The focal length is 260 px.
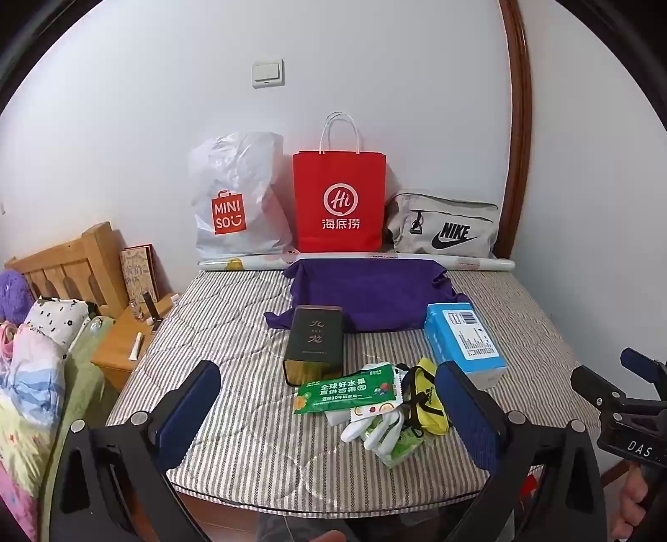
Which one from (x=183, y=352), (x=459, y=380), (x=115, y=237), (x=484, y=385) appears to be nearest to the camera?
(x=459, y=380)

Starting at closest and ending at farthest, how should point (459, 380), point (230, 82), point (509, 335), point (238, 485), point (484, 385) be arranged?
point (459, 380)
point (238, 485)
point (484, 385)
point (509, 335)
point (230, 82)

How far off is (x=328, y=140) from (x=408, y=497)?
786 millimetres

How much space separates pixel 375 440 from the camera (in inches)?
9.46

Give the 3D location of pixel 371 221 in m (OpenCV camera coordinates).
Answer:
(0.100, -0.130, 0.663)

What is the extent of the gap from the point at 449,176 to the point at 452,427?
2.330ft

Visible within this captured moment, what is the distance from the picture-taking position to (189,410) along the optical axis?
0.07 m

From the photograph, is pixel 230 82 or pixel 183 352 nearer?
pixel 183 352

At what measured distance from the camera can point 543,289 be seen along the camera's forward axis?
620 mm

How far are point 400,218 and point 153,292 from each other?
874mm

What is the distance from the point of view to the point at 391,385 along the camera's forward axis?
274 mm

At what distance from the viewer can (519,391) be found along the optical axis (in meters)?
0.31

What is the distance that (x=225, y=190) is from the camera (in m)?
0.55

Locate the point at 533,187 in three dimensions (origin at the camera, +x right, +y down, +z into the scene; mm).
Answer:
(666, -294, 635)

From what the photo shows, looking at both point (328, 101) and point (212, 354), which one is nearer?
point (212, 354)

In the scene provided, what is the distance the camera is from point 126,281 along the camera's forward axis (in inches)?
29.57

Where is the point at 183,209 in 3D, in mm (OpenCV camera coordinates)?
(-482, -207, 715)

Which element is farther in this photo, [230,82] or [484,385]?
[230,82]

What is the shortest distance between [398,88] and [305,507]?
910 millimetres

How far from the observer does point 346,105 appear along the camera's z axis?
61.2 cm

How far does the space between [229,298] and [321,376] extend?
0.31 metres

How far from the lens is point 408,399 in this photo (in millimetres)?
267

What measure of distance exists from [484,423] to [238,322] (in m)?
0.47
